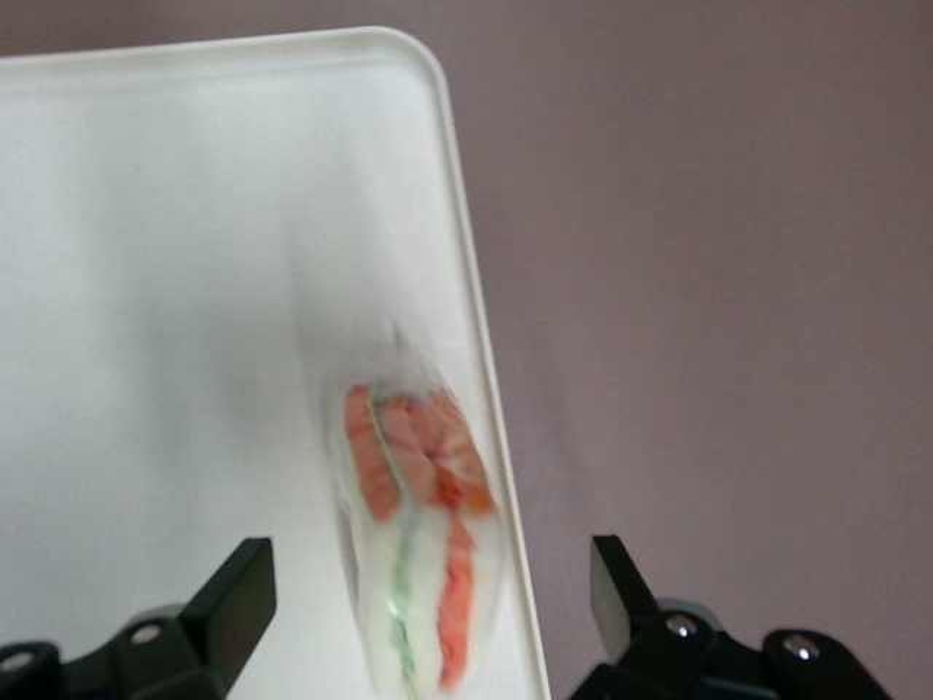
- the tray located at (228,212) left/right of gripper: left
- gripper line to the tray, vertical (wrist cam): up 105 mm
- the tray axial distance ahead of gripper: 136 mm
